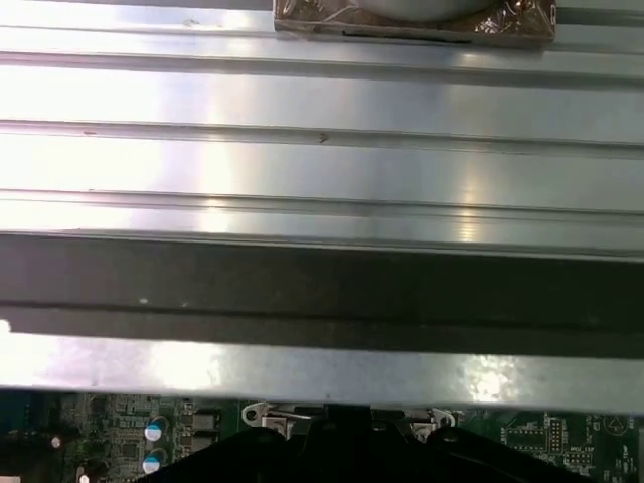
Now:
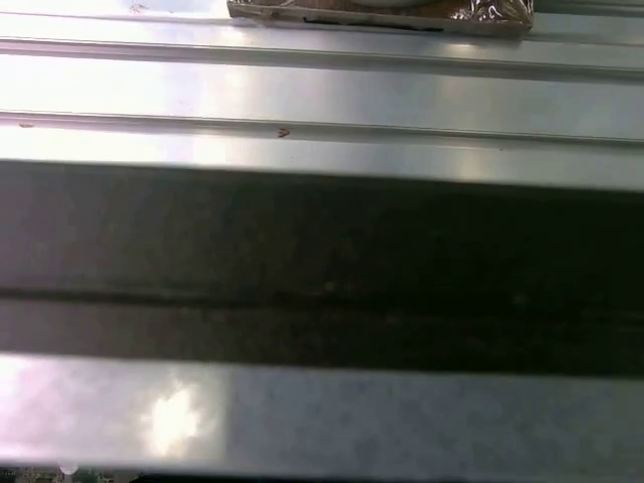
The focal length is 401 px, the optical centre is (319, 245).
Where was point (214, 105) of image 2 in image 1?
[258, 113]
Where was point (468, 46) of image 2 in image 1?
[494, 57]
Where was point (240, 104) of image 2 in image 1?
[280, 112]
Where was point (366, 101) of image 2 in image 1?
[398, 109]
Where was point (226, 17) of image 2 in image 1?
[271, 31]
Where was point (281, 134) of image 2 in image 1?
[321, 139]
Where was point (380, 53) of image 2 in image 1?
[412, 65]
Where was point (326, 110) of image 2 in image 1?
[361, 118]
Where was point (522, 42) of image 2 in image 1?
[545, 53]
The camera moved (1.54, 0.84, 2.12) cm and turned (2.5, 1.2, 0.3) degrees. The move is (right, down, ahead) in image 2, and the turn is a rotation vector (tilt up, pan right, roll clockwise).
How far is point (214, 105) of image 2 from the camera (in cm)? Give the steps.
Match in image 1: (258, 113)
Lens distortion: small
Corrected for the turn = (258, 113) rotated by (-2.5, -1.2, -0.3) degrees = (250, 132)
Shift in x = 250 - 214 = 36 px
Pixels from centre = 250 - 319 = -69 px
Depth = (focal length × move right - pixels from centre × move ahead) / shift = (401 × 1.54 - (-69) × 2.12) / 36 = (617.54 - (-146.28)) / 36 = 763.82 / 36 = 21.2 cm
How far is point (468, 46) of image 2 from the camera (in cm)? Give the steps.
Match in image 1: (494, 57)
Lens distortion: small
Corrected for the turn = (494, 57) rotated by (-2.5, -1.2, -0.3) degrees = (480, 79)
Shift in y = 79 - 46 = 33 px
Pixels from centre = 79 - 245 = -166 px
Depth = (focal length × move down - pixels from centre × move ahead) / shift = (401 × 0.84 - (-166) × 2.12) / 33 = (336.84 - (-351.92)) / 33 = 688.76 / 33 = 20.9 cm
